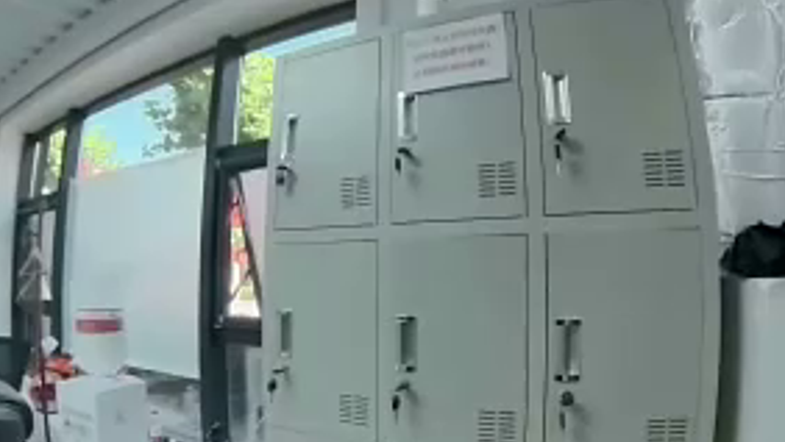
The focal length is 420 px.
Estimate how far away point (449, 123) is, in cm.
83.0
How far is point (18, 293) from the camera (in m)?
2.88
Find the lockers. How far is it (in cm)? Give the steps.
Pixel: (485, 259)
Edge pixels: (402, 346), (527, 346)
Apparent span = 527 − 402 = 125 px
Physical span ≈ 24.0 cm
Depth = focal length × physical span ÷ apparent span = 420 × 24.0 ÷ 125 = 80.6 cm
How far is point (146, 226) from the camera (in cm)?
229.6
